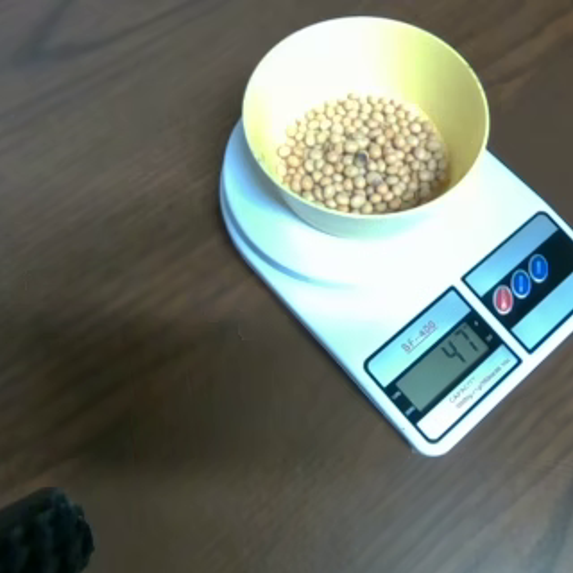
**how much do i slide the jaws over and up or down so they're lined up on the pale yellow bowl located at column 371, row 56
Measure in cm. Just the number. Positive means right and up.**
[+0.5, +6.4]

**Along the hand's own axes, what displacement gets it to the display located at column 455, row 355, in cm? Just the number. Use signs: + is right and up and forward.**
[+4.9, -7.7, +19.6]

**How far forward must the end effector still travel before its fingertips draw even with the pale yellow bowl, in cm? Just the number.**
27.4

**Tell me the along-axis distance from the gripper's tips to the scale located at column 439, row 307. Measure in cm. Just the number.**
21.2

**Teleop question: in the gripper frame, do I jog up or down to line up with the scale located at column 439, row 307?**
down

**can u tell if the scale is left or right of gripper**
right

